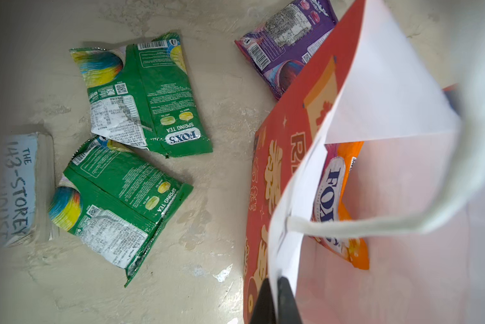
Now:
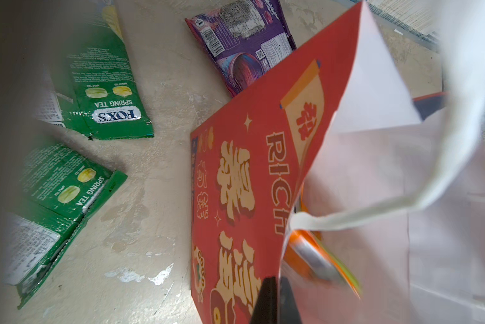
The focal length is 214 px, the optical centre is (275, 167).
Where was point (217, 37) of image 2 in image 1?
[264, 51]
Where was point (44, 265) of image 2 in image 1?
[139, 256]
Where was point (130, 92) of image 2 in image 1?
[191, 116]
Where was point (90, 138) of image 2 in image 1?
[167, 156]
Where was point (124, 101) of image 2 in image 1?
[187, 124]
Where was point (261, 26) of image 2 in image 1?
[308, 28]
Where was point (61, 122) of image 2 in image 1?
[146, 146]
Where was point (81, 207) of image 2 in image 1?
[160, 213]
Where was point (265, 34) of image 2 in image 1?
[312, 35]
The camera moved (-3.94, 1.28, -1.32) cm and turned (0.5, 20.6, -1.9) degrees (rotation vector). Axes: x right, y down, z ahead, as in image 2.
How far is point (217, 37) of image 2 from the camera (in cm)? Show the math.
Same point in image 1: (264, 51)
Lens distortion: small, but non-square pixels can throw off triangulation
Depth by eye ~ 29.8 cm
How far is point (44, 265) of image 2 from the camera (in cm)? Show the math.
Same point in image 1: (139, 256)
Lens distortion: small
Without the rotation = (139, 256) rotated by (-0.5, -20.6, 1.9) degrees = (-16, 287)
Disparity in x = -16 - 44 = -60 px
Pixels from centre = -16 - 275 = -291 px
Depth = (focal length * move right - pixels from centre * move ahead) / disparity = (214 * (-3.94) - (-291) * (-1.32)) / (-60) = (-843.16 - 384.12) / (-60) = -1227.28 / (-60) = 20.5 cm
